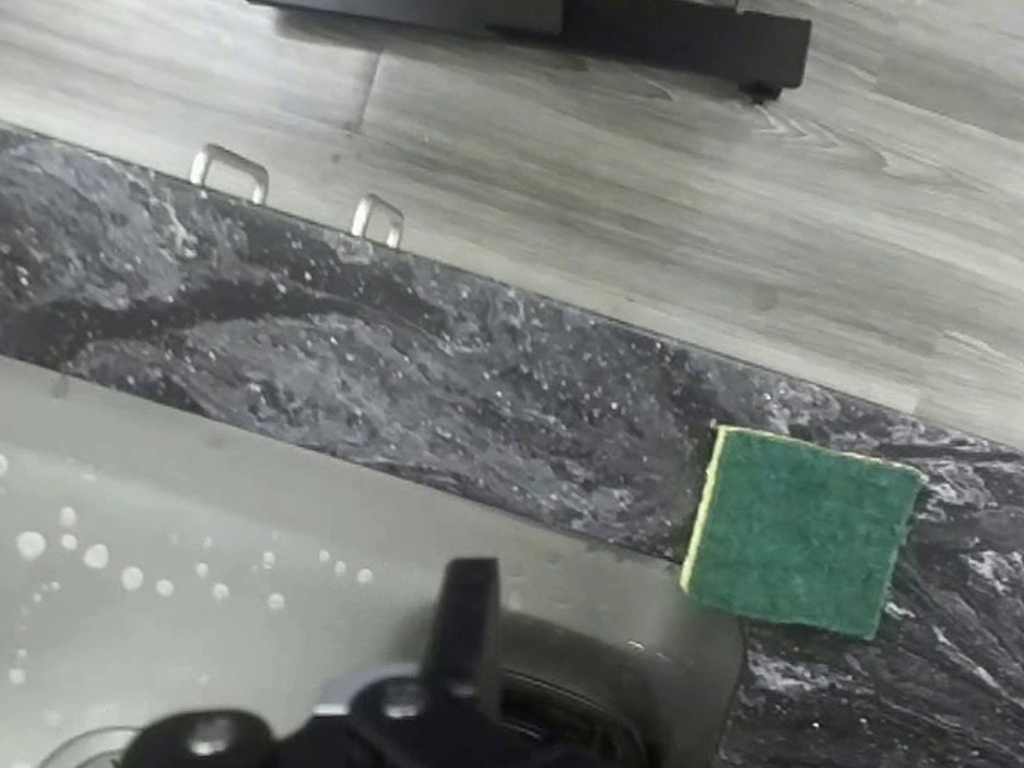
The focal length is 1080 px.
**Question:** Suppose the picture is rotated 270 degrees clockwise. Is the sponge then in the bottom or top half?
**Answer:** Top.

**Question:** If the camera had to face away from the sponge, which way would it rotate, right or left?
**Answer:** Left.

